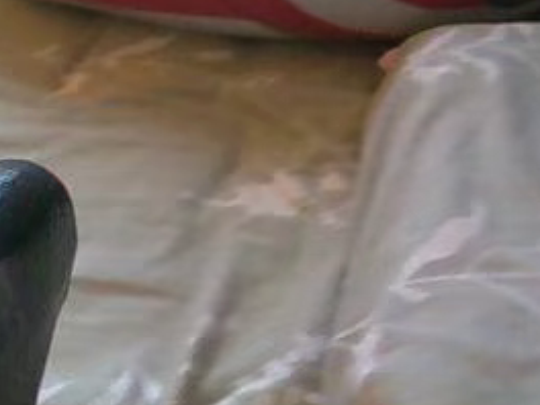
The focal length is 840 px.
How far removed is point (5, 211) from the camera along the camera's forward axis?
8.6 cm

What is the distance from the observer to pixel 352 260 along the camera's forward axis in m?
0.505

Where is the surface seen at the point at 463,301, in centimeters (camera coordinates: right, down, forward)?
(9.6, 4.9, 41.3)

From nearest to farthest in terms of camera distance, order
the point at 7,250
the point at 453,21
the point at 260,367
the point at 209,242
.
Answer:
the point at 7,250 < the point at 260,367 < the point at 209,242 < the point at 453,21

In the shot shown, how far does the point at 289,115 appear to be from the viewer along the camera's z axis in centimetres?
68.0

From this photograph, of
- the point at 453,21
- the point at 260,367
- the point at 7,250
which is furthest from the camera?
the point at 453,21

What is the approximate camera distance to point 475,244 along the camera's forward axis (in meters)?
0.444

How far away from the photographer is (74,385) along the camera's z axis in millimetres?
475

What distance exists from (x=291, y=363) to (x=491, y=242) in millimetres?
137

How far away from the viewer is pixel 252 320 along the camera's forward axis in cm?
52.0

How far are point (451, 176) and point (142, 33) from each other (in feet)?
1.229

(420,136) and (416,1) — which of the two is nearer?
(420,136)

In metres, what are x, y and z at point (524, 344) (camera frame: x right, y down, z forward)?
(0.119, 0.067, 0.390)

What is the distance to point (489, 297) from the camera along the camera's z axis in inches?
16.28

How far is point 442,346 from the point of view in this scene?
39.2 cm

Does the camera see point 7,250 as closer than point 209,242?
Yes

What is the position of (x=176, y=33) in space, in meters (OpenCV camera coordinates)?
(-0.085, -0.154, 0.755)

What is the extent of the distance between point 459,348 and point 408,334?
27 millimetres

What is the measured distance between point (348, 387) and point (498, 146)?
18.0 cm

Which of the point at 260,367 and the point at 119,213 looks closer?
the point at 260,367

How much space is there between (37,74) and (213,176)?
19.5 centimetres

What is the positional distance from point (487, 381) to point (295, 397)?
13.3 centimetres

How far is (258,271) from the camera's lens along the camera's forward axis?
1.818 ft
